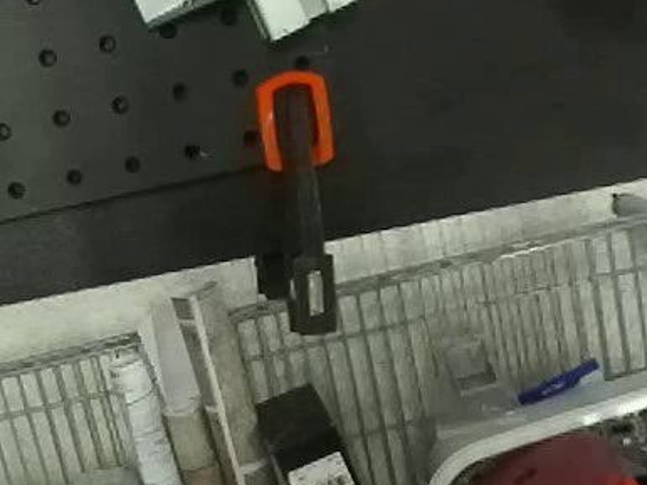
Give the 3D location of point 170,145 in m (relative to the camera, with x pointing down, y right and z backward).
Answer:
(-0.041, -0.065, -0.528)

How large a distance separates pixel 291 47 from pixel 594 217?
0.87 m

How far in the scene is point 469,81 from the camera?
54.2cm

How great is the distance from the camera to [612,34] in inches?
21.48

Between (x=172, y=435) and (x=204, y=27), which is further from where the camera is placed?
(x=172, y=435)

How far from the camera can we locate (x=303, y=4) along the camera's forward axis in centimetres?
51.5

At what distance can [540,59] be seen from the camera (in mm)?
544

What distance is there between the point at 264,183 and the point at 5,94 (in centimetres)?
11.7

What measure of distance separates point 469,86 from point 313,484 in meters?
0.62

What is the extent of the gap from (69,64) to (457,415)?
74.2cm

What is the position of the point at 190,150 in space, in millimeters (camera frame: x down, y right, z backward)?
(-39, -57, -530)

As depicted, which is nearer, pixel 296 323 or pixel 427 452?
pixel 296 323

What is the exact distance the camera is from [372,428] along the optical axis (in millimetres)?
1268

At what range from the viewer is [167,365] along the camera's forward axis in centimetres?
115.5

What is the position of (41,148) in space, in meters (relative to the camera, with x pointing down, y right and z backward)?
(-0.041, -0.120, -0.521)

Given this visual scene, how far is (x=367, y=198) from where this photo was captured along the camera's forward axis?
21.55 inches

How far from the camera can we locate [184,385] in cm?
115.5

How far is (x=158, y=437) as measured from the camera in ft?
3.78

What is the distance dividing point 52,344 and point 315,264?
2.784ft

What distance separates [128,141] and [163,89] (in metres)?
0.03
